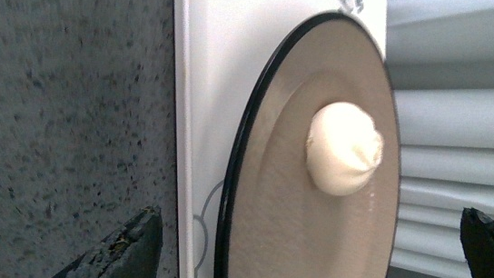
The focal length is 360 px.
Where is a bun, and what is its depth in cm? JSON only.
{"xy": [345, 147], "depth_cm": 21.1}
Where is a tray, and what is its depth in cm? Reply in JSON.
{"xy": [248, 24], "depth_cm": 21.4}
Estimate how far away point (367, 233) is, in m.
0.29
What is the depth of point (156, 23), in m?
0.16
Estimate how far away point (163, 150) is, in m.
0.17
